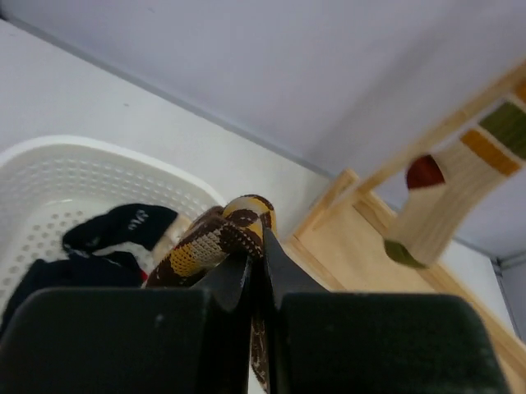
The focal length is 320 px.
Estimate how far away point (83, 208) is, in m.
0.370
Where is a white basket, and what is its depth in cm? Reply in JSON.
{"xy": [59, 180], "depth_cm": 34.5}
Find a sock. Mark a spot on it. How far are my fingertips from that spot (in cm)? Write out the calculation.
Where the fingertips would meet: pixel (256, 238), depth ≈ 14.9 cm
Sock: pixel (449, 180), depth ≈ 35.4 cm
Forward = object depth - fingertip depth = 35.4 - 14.9 = 20.5 cm
Right of the fingertips ≈ 20.9 cm
Down from the fingertips ≈ -3.9 cm
Straight-line distance = √(forward² + right² + down²) = √(20.5² + 20.9² + (-3.9)²) = 29.5 cm
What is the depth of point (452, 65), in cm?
45.9
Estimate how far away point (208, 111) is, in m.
0.567
